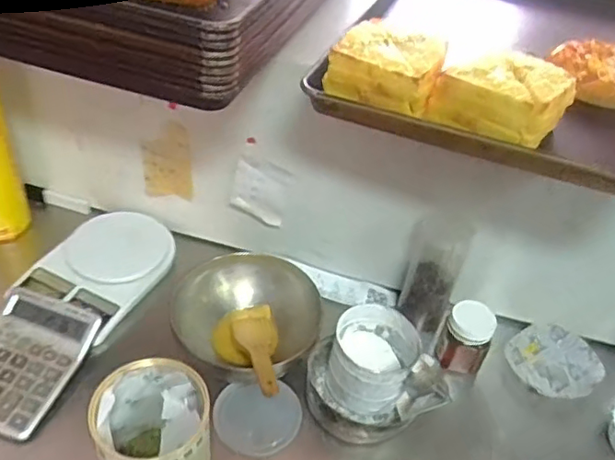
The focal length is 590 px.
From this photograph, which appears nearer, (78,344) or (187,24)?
(187,24)

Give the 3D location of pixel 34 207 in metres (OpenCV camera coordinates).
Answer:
(-0.458, -0.038, 0.994)

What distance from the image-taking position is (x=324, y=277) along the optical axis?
3.107ft

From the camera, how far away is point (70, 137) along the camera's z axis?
0.92 meters

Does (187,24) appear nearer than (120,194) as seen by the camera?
Yes

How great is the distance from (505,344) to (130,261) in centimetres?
57.4

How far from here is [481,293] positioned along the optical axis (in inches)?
35.51

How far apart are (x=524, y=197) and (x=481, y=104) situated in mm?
247

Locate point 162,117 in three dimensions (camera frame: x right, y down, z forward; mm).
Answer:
(-210, -163, 859)

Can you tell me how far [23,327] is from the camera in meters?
0.80

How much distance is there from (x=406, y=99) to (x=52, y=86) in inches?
21.07

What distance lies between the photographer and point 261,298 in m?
0.86

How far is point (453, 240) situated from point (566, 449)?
0.32 m

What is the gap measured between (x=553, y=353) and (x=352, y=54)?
21.47 inches

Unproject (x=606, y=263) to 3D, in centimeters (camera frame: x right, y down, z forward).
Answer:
(40.5, 4.6, 80.2)

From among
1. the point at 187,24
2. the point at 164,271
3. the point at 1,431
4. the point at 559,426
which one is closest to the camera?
the point at 187,24

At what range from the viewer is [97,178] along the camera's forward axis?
96.4 centimetres

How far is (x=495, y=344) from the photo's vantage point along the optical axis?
847mm

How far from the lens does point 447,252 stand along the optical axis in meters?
0.80

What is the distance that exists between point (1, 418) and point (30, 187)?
0.41 meters

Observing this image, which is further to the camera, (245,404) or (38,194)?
(38,194)

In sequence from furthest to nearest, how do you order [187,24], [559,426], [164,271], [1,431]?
1. [164,271]
2. [559,426]
3. [1,431]
4. [187,24]

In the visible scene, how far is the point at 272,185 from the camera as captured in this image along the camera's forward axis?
0.86m
